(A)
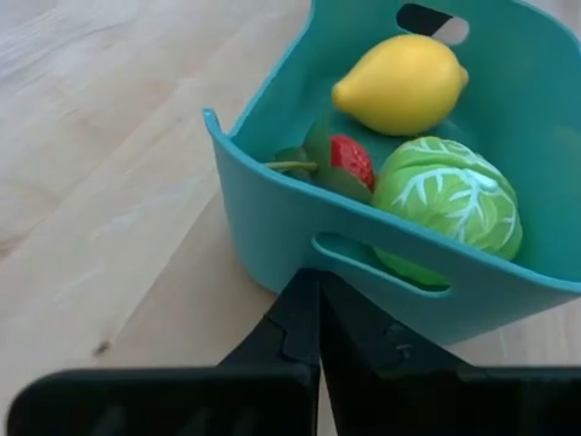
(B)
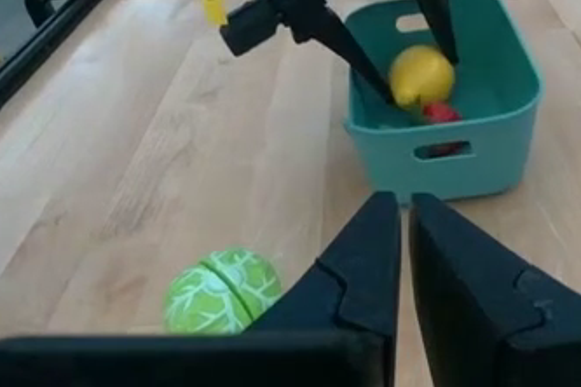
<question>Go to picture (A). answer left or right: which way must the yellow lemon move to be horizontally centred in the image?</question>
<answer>left</answer>
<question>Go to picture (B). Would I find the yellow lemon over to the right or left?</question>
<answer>right</answer>
